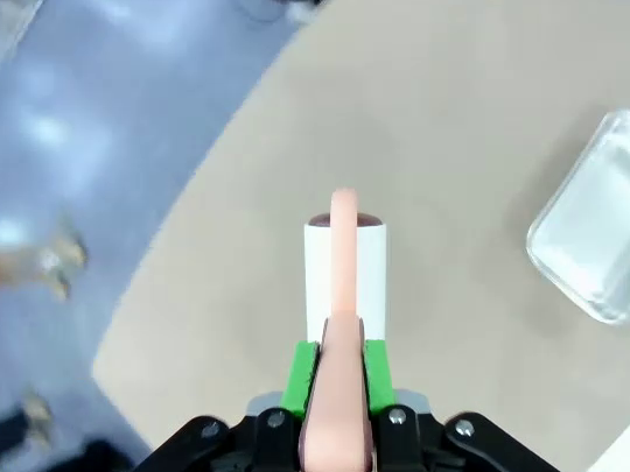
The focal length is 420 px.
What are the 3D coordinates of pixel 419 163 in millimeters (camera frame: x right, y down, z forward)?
(108, -76, 429)

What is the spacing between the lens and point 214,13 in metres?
1.513

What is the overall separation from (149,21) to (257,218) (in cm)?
162.2

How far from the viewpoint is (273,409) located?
11.4cm

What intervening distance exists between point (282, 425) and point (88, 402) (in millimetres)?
2011

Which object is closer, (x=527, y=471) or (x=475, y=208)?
(x=527, y=471)

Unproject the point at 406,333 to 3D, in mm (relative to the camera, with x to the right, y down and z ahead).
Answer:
(95, 102, 426)

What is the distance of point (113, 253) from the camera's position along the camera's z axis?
1620 mm

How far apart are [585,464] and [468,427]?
403mm

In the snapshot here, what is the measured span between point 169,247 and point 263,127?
19.5cm

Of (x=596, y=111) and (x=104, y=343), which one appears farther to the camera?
(x=104, y=343)

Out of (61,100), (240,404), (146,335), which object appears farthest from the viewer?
(61,100)

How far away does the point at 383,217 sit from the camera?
440 mm

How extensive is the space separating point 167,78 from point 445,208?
1496 mm

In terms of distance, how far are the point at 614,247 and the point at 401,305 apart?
23.4 cm

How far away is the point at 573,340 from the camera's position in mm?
366

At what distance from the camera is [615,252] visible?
0.356 metres

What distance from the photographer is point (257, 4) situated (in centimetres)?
144.9

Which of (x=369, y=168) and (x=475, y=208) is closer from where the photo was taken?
(x=475, y=208)

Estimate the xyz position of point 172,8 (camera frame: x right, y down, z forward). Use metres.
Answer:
(-0.626, -0.987, 1.590)

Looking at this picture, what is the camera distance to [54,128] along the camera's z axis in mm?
1804

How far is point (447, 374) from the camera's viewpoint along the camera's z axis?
409 millimetres

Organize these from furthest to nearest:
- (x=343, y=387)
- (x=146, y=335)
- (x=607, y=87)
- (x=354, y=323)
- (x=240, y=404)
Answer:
(x=146, y=335) > (x=240, y=404) > (x=607, y=87) > (x=354, y=323) > (x=343, y=387)
